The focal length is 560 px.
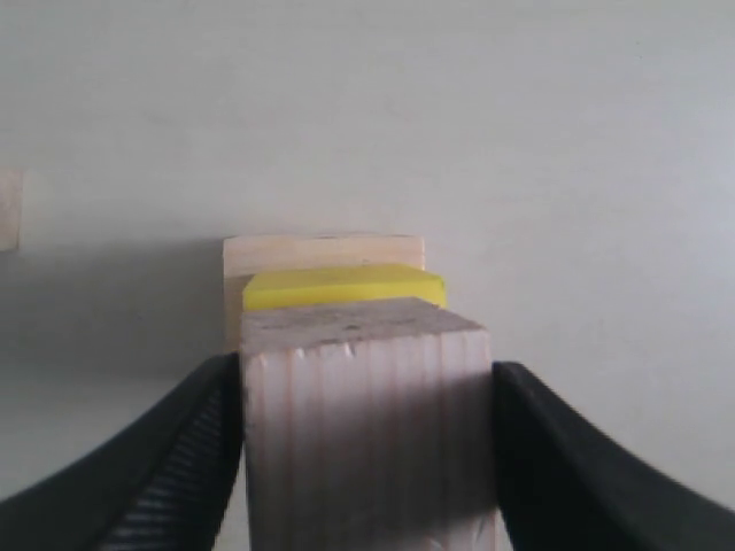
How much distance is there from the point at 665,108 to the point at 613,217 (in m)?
0.067

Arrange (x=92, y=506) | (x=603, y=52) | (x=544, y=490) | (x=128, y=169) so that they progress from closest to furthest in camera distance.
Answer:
1. (x=92, y=506)
2. (x=544, y=490)
3. (x=128, y=169)
4. (x=603, y=52)

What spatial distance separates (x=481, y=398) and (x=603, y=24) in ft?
0.894

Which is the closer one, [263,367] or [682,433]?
[263,367]

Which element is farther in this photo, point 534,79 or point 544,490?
point 534,79

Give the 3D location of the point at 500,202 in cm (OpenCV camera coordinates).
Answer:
(7.4, -2.6, 31.0)

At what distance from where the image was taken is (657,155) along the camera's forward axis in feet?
1.049

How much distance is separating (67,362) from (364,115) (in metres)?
0.197

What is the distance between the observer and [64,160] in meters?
0.283

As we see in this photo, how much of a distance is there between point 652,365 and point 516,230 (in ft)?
0.373

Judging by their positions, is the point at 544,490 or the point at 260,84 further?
the point at 260,84

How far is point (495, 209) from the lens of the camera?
310 millimetres

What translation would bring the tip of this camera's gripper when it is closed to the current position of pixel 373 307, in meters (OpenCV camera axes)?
(0.001, -0.017, 0.027)

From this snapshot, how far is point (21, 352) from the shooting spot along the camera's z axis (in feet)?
0.937

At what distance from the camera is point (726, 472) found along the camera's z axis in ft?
1.109

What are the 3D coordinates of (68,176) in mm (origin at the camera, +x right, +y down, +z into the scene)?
(-147, -37, 283)

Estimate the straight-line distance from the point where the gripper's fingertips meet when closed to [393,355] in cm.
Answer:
1.7

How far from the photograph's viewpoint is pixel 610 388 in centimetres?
32.5

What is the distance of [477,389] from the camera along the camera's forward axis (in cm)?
11.1

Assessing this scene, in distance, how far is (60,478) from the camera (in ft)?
0.239

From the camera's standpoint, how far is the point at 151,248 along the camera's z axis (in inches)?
11.42

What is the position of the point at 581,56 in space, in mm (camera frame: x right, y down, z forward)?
(118, -105, 310)

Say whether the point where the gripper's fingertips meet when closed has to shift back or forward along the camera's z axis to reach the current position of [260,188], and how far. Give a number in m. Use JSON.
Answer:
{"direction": "forward", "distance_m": 0.175}

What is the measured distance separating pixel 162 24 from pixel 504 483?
0.268 m

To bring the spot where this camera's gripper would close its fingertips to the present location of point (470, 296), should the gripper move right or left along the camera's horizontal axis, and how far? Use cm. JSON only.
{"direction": "right", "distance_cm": 5.6}

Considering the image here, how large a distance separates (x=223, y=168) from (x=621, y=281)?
22.8 centimetres

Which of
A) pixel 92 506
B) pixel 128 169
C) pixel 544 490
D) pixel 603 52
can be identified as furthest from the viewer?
pixel 603 52
